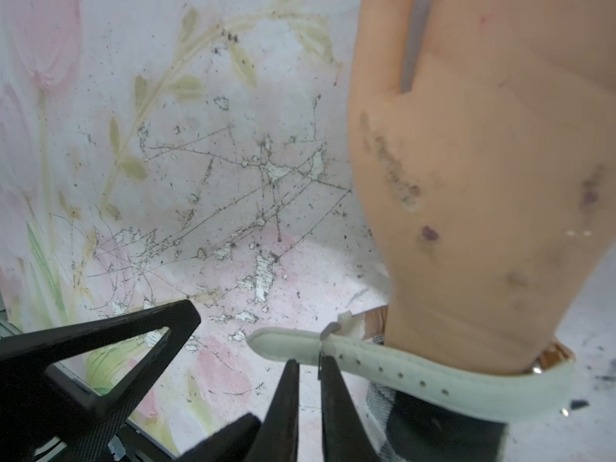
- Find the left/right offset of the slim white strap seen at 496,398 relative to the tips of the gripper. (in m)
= right: 0.057
